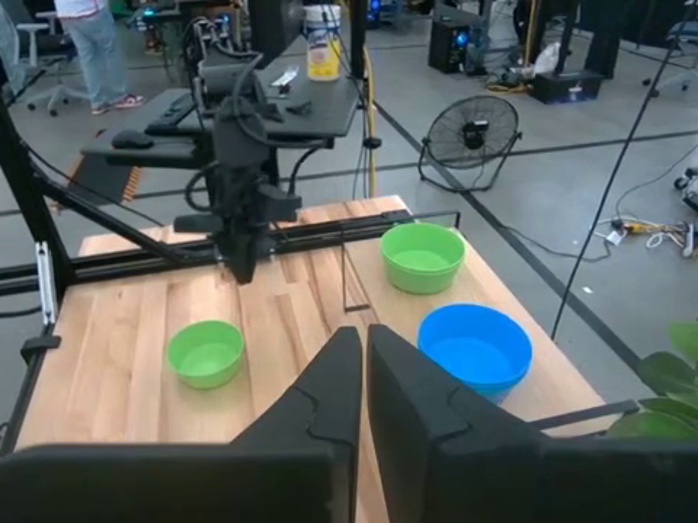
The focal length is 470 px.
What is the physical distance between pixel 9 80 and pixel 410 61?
4135mm

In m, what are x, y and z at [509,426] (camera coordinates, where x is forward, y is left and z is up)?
(0.064, -0.021, -0.022)

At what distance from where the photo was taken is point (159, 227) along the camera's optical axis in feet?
3.50

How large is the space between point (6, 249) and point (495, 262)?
8.341 feet

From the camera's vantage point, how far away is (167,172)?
126.71 inches

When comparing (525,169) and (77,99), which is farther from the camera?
(77,99)

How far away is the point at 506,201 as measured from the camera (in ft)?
9.37

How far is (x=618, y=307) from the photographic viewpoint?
83.61 inches

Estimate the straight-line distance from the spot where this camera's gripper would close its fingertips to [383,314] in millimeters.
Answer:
525

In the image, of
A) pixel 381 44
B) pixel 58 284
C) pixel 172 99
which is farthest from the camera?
pixel 381 44

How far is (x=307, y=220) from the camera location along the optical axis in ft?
3.62

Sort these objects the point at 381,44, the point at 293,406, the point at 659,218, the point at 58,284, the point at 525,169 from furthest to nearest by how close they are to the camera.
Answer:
1. the point at 381,44
2. the point at 525,169
3. the point at 659,218
4. the point at 58,284
5. the point at 293,406

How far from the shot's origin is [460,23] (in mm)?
4745

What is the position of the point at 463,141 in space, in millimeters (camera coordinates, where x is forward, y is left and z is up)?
(2909, -687, 727)

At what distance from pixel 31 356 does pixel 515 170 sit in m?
3.02

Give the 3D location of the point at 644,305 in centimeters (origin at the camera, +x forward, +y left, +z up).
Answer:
(213.4, -129.2, -19.5)

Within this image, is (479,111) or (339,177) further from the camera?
(339,177)

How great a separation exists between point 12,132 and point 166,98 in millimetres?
972

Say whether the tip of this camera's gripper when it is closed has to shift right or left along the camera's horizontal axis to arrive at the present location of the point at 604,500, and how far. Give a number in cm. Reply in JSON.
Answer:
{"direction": "right", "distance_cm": 1.6}

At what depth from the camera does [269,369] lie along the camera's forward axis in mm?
738

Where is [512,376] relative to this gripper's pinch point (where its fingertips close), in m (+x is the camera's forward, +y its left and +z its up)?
(0.386, -0.164, -0.100)

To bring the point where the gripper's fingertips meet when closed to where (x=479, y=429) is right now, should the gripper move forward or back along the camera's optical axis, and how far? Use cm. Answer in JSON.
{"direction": "back", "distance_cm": 4.7}

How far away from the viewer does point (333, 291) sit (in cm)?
89.9

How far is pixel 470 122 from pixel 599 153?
1177 mm

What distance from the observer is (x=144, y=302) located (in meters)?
0.86

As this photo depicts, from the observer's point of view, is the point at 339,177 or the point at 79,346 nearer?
the point at 79,346

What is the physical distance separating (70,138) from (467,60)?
12.502ft
